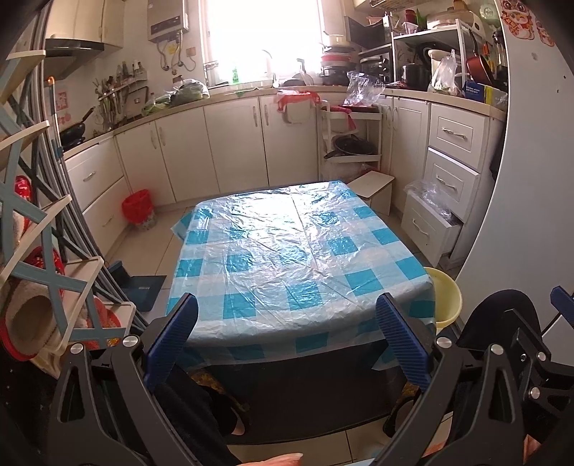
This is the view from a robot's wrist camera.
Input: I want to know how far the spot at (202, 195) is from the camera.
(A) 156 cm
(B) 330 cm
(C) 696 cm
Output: (A)
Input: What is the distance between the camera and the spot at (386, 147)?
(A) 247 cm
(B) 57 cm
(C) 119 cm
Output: (C)
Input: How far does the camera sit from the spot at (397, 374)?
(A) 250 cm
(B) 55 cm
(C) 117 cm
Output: (B)
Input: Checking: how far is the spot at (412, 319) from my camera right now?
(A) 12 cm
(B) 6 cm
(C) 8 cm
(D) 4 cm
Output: (C)
